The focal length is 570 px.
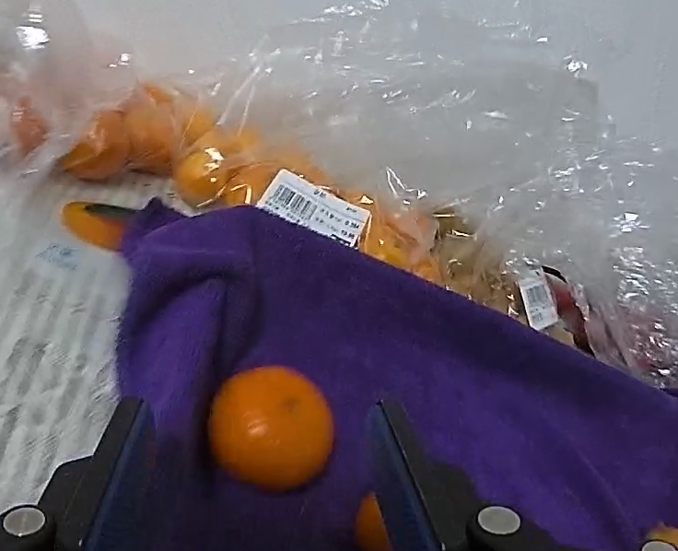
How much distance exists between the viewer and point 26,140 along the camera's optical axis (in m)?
0.216

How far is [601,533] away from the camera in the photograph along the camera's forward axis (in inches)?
9.34

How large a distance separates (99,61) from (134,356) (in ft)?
0.559

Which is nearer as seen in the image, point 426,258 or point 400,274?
point 400,274

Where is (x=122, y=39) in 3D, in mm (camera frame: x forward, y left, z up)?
(334, 140, 159)

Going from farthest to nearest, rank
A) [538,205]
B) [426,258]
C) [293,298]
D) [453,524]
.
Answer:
1. [538,205]
2. [426,258]
3. [293,298]
4. [453,524]

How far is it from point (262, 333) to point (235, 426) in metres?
0.075

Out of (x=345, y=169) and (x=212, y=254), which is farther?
(x=345, y=169)

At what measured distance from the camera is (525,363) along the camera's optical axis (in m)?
0.300

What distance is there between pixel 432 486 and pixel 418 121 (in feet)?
0.995

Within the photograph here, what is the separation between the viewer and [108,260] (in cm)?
23.6

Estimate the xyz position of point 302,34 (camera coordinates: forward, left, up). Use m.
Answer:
(0.326, 0.019, 0.147)

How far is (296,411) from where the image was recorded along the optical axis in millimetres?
174

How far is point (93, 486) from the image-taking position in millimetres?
77

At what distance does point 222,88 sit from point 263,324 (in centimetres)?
15.3

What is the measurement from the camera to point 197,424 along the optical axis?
16.1cm

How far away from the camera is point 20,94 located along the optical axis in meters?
0.208

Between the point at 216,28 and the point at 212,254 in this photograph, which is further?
the point at 216,28

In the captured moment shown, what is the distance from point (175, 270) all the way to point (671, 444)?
324 millimetres

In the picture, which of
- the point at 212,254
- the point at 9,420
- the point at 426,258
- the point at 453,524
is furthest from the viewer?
the point at 426,258

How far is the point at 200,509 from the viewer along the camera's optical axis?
157 millimetres

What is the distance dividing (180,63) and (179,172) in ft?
0.298

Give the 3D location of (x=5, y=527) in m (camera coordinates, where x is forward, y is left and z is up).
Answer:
(0.063, 0.045, -0.036)
